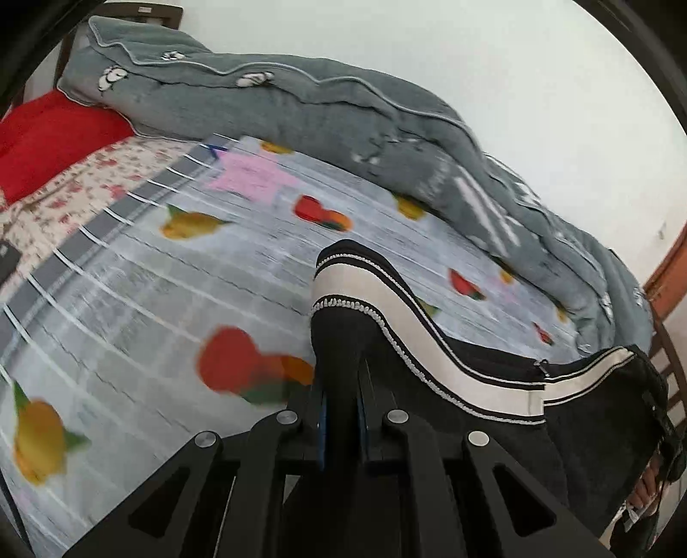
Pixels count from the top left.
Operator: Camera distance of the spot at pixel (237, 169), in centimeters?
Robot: 32 cm
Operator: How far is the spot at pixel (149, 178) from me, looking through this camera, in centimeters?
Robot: 25 cm
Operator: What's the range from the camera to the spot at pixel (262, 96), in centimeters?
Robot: 34 cm
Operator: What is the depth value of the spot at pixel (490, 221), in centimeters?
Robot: 39 cm
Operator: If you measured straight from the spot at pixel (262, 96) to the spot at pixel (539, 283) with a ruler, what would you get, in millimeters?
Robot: 653 mm
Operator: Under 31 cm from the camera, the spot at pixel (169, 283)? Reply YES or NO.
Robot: YES
